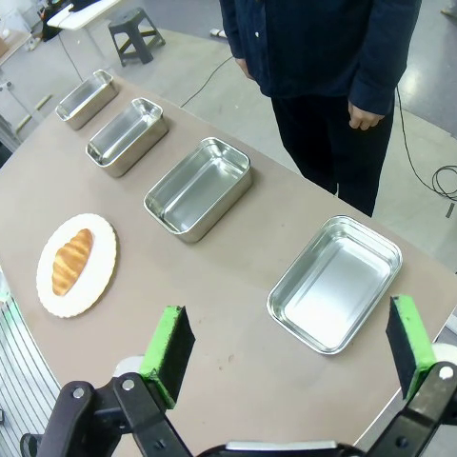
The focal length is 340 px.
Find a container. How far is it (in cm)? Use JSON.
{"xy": [331, 288], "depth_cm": 50.4}
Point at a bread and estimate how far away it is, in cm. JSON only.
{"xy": [69, 262], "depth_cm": 57.6}
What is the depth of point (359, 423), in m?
0.408
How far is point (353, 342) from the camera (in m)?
0.467
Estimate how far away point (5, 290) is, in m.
0.782
